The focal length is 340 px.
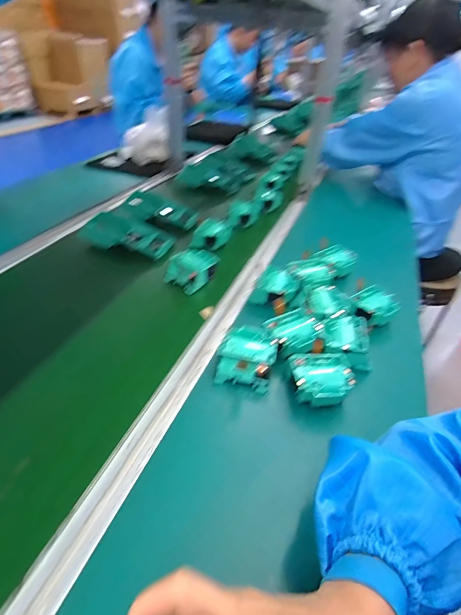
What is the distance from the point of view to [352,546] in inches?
9.05

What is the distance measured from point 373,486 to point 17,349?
78.1 cm

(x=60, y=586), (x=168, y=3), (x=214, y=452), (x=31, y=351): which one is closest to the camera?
(x=60, y=586)

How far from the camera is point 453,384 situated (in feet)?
5.461

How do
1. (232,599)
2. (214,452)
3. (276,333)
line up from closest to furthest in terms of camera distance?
(232,599) < (214,452) < (276,333)

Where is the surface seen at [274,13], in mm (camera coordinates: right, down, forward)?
(118, -786, 918)

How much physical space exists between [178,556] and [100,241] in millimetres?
578

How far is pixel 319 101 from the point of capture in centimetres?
93.9

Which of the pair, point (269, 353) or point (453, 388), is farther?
point (453, 388)

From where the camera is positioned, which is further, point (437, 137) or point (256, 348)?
point (437, 137)

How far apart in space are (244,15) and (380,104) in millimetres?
1759

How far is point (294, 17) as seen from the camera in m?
0.869

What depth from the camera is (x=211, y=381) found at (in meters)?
0.462

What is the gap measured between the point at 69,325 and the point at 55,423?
0.227 meters

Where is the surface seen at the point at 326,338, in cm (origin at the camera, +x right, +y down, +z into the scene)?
(14.0, 4.5, 49.8)

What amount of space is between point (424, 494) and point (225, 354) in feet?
0.891

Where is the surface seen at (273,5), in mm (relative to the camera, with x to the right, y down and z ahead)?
(111, -791, 899)

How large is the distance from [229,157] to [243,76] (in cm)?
132.3

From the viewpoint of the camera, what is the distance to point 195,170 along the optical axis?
1122mm

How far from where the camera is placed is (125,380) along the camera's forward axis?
874mm

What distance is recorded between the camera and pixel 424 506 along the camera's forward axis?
232mm

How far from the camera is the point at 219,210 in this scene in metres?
1.134

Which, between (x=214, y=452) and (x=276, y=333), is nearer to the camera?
(x=214, y=452)
